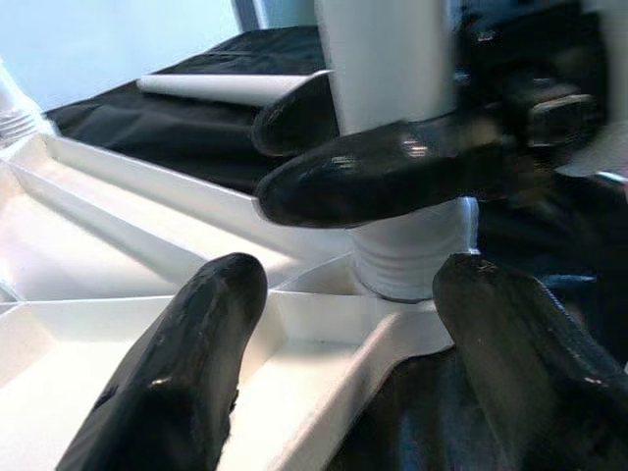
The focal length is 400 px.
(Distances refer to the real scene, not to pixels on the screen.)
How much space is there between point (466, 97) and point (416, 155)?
27 mm

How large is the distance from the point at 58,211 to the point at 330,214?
0.30m

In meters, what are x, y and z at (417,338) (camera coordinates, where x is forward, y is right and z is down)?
(0.161, 0.040, 0.041)

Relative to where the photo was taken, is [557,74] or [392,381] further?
[392,381]

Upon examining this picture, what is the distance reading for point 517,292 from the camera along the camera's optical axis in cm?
7.0

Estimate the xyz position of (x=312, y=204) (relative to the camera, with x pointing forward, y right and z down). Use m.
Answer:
(0.107, -0.002, -0.008)

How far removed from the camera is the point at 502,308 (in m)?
0.07

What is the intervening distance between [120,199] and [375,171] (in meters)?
0.27

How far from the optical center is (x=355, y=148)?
10.4cm

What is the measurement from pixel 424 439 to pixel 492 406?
0.261ft

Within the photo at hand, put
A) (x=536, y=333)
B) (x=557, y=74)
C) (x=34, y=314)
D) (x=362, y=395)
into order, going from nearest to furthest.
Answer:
(x=536, y=333) → (x=557, y=74) → (x=362, y=395) → (x=34, y=314)

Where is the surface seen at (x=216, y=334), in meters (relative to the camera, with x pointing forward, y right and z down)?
(0.069, -0.018, 0.017)

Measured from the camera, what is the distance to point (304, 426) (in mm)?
125

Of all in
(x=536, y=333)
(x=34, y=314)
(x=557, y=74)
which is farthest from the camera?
(x=34, y=314)

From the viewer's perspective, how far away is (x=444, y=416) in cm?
14.7

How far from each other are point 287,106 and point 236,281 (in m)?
0.09

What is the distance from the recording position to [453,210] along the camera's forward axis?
0.455 feet

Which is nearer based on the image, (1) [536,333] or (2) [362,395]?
(1) [536,333]

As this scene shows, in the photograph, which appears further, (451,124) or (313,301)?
(313,301)

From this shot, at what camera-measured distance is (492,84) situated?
10.7 cm

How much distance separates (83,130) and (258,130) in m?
0.40

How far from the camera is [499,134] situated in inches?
3.98

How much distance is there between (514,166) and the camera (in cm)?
10.4
